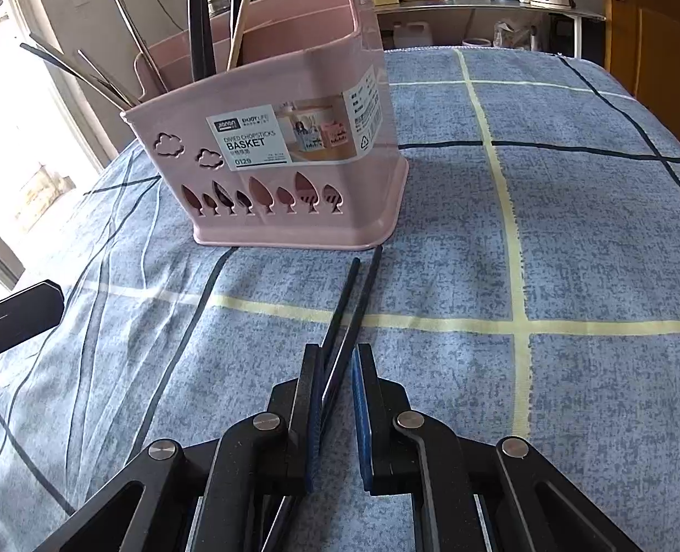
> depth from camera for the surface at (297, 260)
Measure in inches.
Close to 7.6 in.
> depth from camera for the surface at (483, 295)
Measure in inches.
Close to 5.8 in.
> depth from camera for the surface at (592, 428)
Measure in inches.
Close to 3.7 in.
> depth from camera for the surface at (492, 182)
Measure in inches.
Close to 7.7 in.
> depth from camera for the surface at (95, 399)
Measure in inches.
Close to 6.3 in.
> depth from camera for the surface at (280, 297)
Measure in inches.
Close to 7.0 in.
